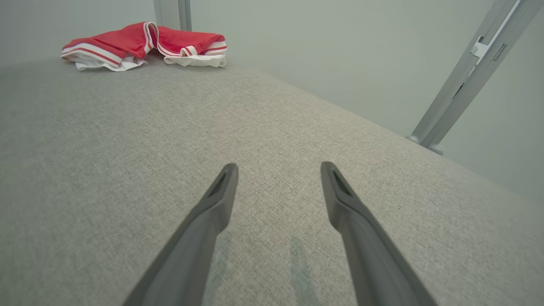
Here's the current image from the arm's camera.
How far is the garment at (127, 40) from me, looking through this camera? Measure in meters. The depth is 0.299 meters.
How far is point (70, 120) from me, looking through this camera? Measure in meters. The depth is 0.196 meters.
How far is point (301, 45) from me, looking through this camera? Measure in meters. The depth is 0.607 meters.
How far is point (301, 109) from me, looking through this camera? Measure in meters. The depth is 0.280 meters.
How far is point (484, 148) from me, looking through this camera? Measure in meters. The depth is 0.456 meters.
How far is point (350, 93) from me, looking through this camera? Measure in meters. The depth is 0.579 meters.
